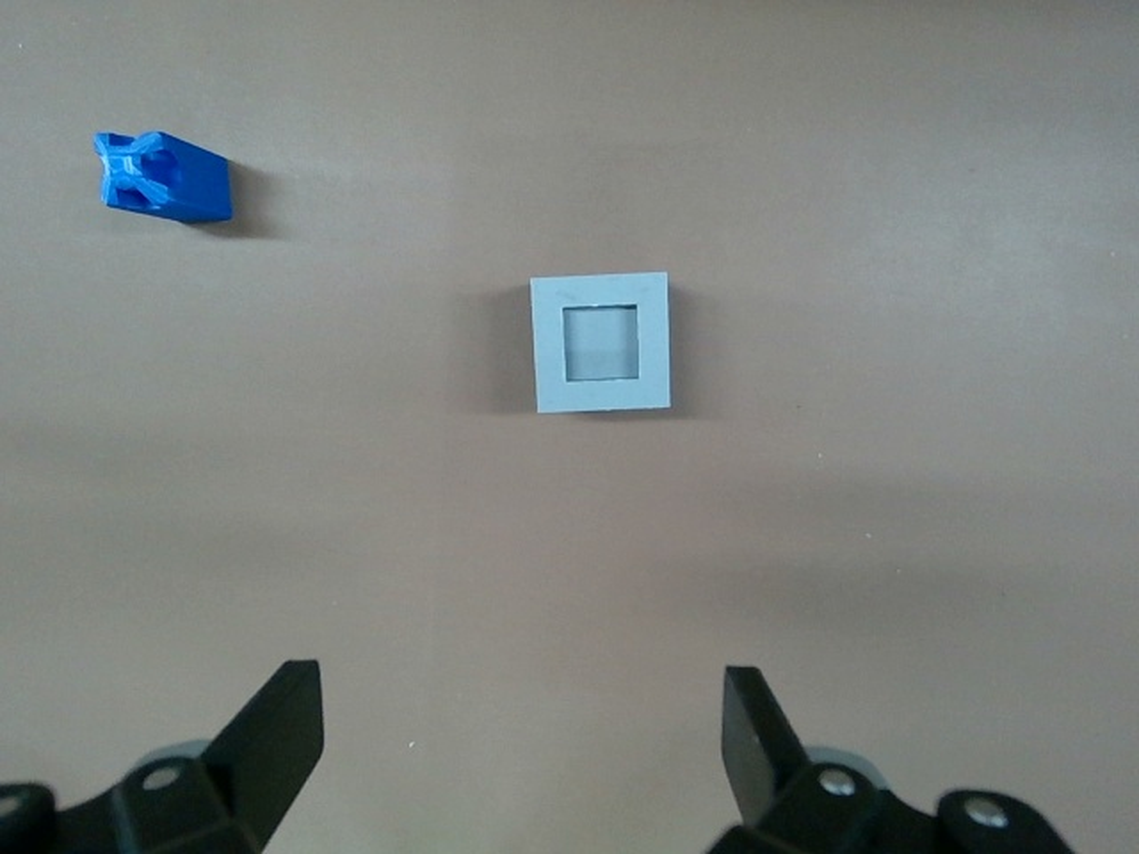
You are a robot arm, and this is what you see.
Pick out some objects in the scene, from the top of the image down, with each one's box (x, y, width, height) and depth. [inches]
blue plastic block: [94, 132, 139, 90]; 17.2 in
blue plastic block: [530, 272, 141, 141]; 18.1 in

